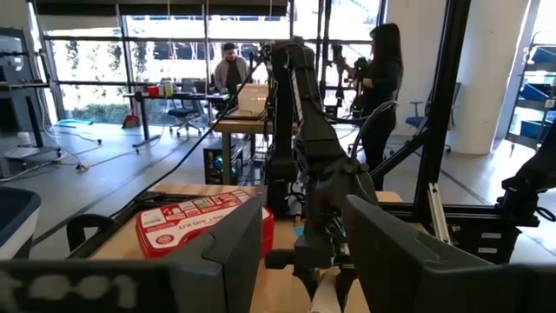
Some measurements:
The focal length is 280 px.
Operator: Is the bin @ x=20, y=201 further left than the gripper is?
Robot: Yep
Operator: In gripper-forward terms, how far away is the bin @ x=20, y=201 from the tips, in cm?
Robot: About 13.8 centimeters, forward only.
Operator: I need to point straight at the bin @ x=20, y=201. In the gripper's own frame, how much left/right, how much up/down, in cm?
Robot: Shift 25.7 centimeters to the left and 7.2 centimeters down.
